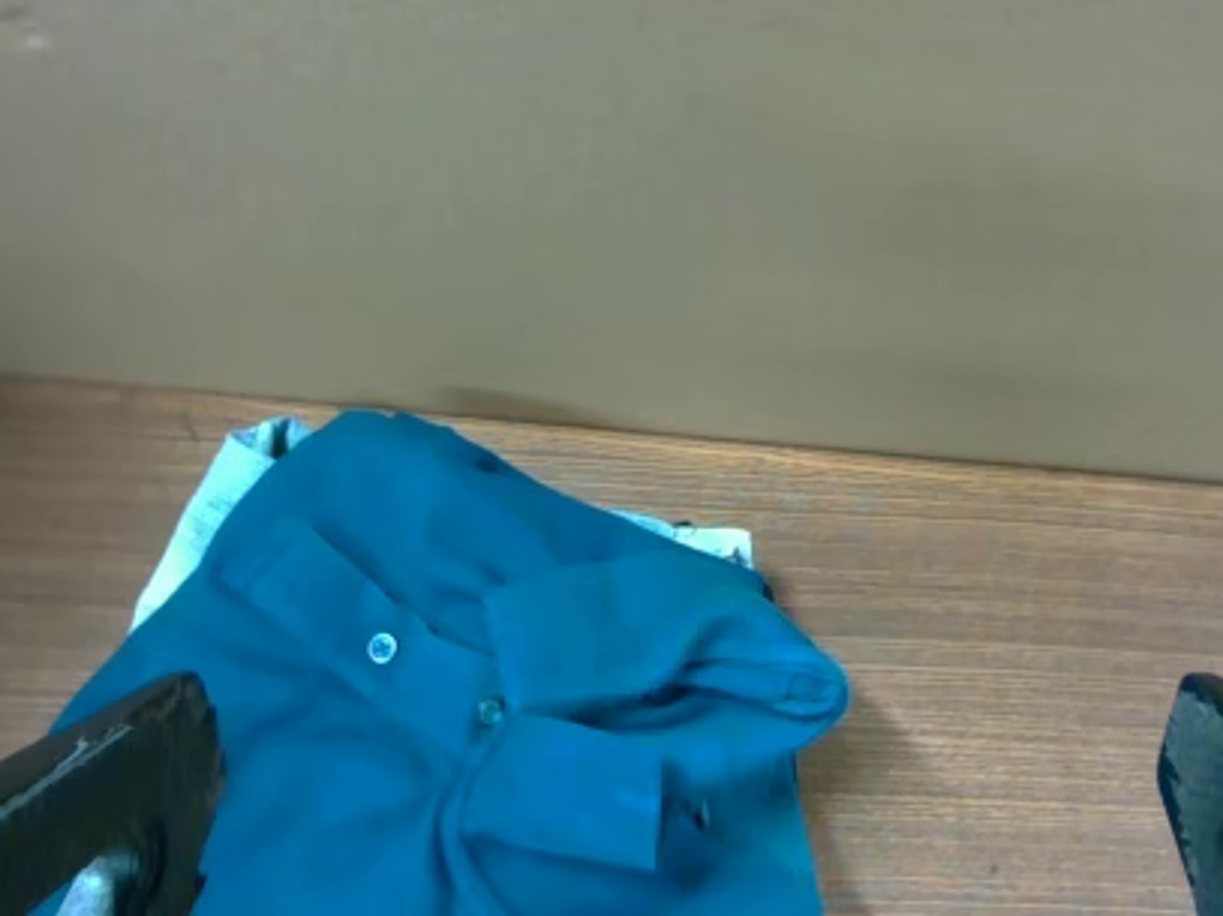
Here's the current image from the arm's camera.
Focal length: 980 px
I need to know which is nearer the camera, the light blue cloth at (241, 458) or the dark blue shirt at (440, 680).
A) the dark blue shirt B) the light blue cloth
A)
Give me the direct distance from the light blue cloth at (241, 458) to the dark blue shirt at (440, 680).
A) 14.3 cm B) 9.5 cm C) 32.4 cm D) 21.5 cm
A)
